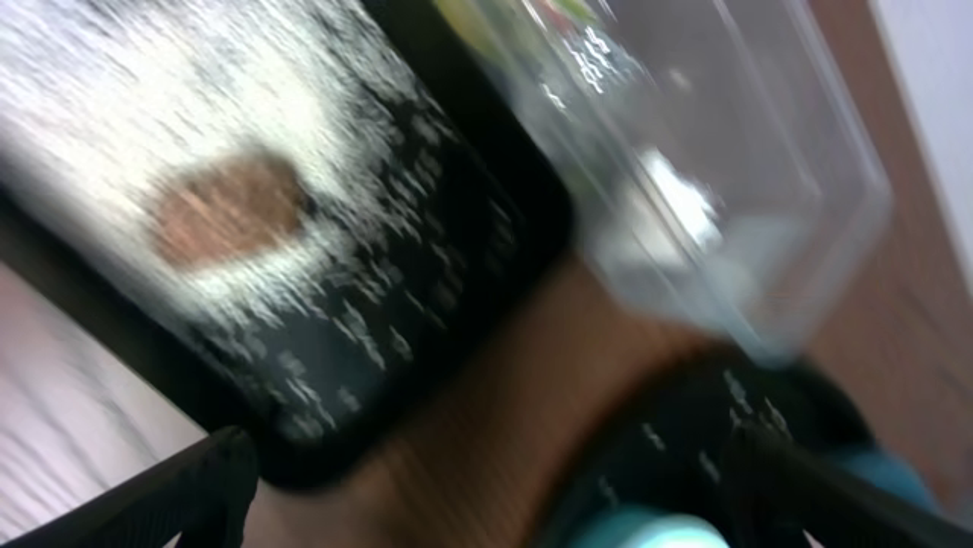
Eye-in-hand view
Looking at the gripper, is the brown round food scrap off to its left or its right? Left.
Is the gripper going to be short of the brown round food scrap even after moving 0.3 m in the direction it points? Yes or no? No.
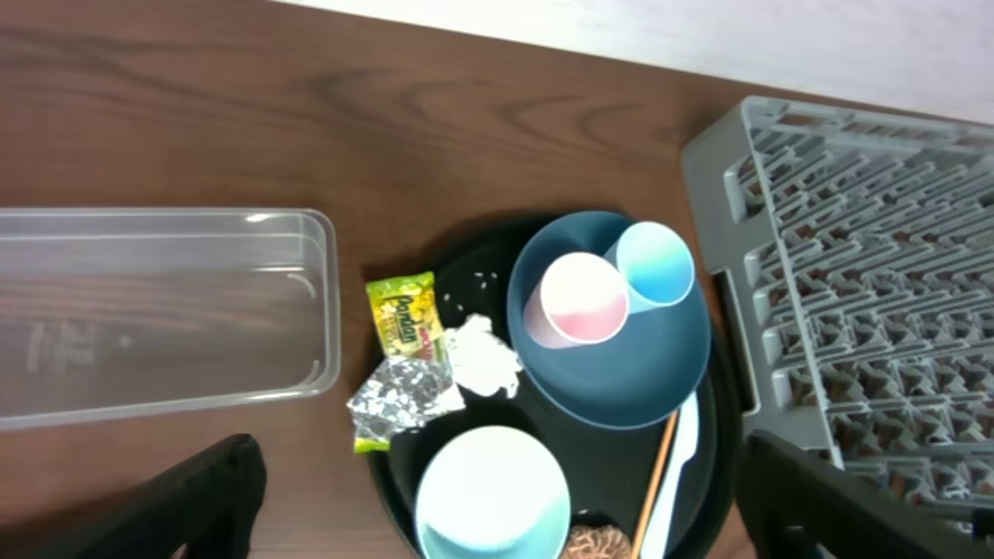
Looking at the gripper, is the round black tray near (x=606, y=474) off to its left or its right? Right.
Is the gripper going to be short of the round black tray even after moving 0.12 m in the direction it points? Yes or no? Yes.
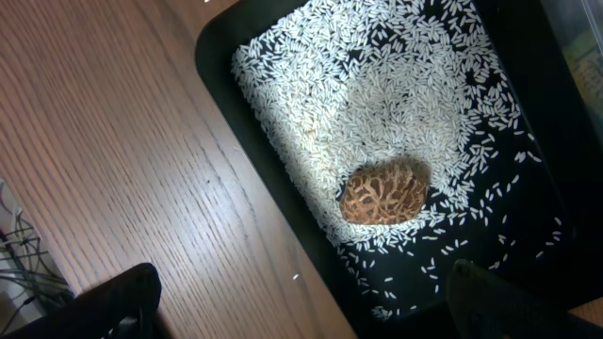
Looking at the gripper, is the black rectangular tray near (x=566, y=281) off to its left or its right? Right.
Is the gripper going to be short of the black rectangular tray even after moving 0.2 m in the direction it points? Yes or no? No.
